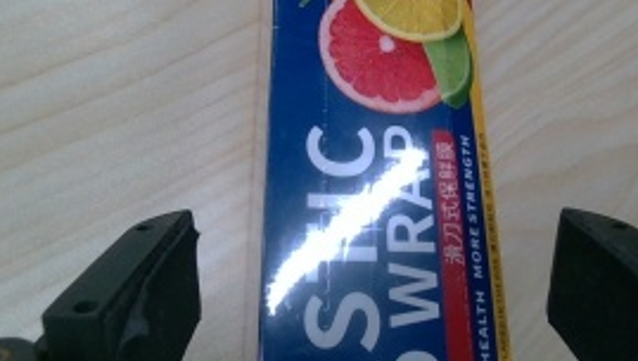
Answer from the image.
The z-distance from the camera to the box at (373, 210) is 10.1 cm.
The z-distance from the camera to point (515, 79) is 19.1 cm.
The z-distance from the camera to point (300, 352) is 8.9 cm.
The z-distance from the camera to point (620, 283) is 8.1 cm.
The z-distance from the camera to point (596, 110) is 19.4 cm.
The z-distance from the camera to point (494, 117) is 18.3 cm.
The direct distance between point (494, 117) and the box at (373, 210) works out to 10.1 cm.
Point (138, 283) is at a depth of 7.2 cm.
